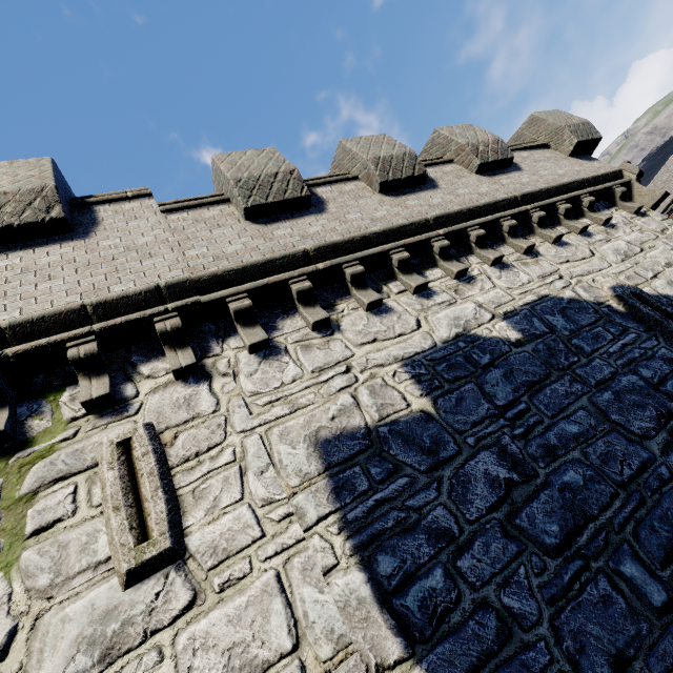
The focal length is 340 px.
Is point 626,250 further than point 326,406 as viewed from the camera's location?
Yes

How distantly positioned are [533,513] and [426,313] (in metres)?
3.12

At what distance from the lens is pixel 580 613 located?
3139 mm

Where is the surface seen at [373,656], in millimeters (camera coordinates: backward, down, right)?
(-2824, 2687, 313)

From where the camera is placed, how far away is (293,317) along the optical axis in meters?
5.36

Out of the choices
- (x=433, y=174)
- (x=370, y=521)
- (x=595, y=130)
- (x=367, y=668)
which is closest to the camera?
(x=367, y=668)

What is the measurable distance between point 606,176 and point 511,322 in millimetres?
6978

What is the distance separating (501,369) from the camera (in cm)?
500

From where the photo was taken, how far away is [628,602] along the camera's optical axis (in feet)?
10.6

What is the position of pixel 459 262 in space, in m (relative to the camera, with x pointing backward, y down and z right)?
(-6.75, -1.49, 2.46)

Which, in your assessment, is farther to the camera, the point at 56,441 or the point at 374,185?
the point at 374,185

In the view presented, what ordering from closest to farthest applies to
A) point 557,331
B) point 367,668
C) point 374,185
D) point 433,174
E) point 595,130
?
point 367,668 < point 557,331 < point 374,185 < point 433,174 < point 595,130

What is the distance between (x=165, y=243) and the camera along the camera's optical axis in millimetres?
5469

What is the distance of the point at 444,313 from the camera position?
5.70m

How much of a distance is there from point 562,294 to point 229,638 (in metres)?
7.04

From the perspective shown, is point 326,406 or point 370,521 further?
point 326,406

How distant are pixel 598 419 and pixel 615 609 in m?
2.22

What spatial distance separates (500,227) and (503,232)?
137 mm

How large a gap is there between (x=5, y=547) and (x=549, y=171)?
12.3 m

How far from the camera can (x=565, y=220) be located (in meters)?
8.02

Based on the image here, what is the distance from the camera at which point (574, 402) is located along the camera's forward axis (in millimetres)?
4723

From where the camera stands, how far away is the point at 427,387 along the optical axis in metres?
4.68

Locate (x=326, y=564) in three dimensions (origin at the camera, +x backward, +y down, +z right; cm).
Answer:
(-322, 218, -10)
